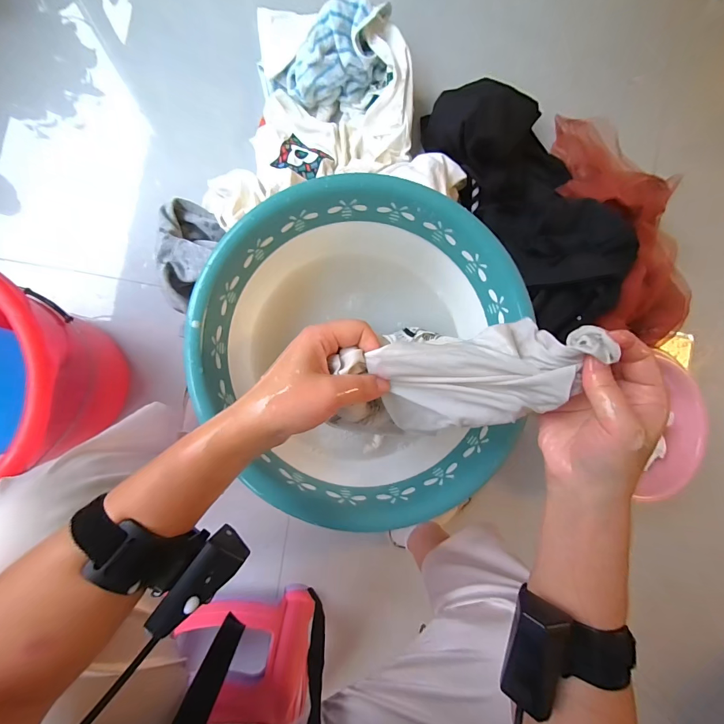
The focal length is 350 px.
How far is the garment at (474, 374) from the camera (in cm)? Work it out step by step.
Edge pixels: (333, 374), (620, 348)
Real span ≈ 22.1 cm
Span in the image = √((620 − 333)² + (374 − 348)²) = 288 px
Distance from the camera = focal length × real span / span in the image = 350 × 22.1 / 288 = 26.9 cm
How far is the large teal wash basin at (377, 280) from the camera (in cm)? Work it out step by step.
Edge pixels: (358, 174), (358, 532)
Real span ≈ 42.9 cm
Span in the image = 532 − 174 = 358 px
Distance from the camera = focal length × real span / span in the image = 350 × 42.9 / 358 = 41.9 cm
